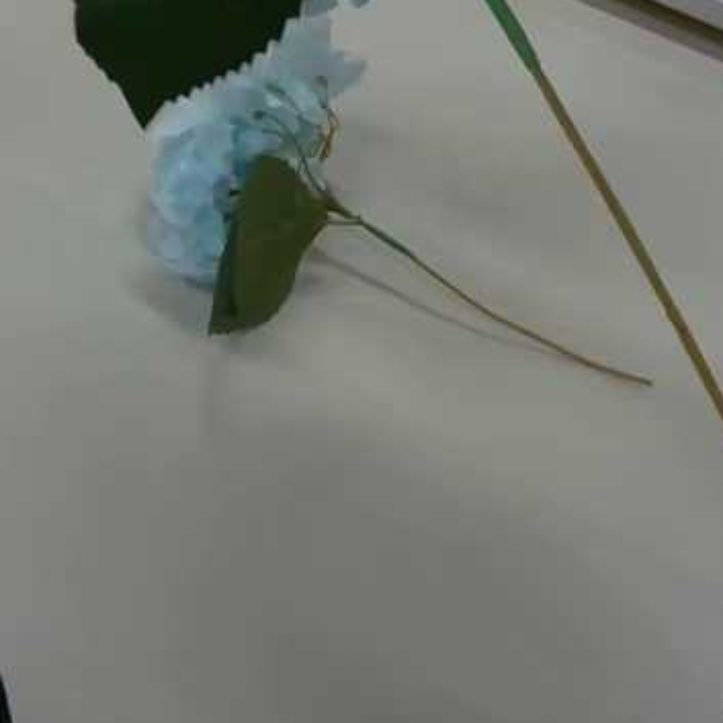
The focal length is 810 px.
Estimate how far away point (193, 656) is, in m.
0.300
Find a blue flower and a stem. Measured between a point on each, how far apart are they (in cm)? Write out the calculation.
Blue flower: at (203, 150), depth ≈ 38.5 cm
Stem: at (631, 236), depth ≈ 50.2 cm
Gap across the image ≈ 24.5 cm
Depth gap = 50.2 - 38.5 = 11.7 cm
Straight-line distance = √(gap across the image² + depth gap²) = √(24.5² + 11.7²) = 27.2 cm
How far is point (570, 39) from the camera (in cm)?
65.2
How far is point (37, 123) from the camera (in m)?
0.477
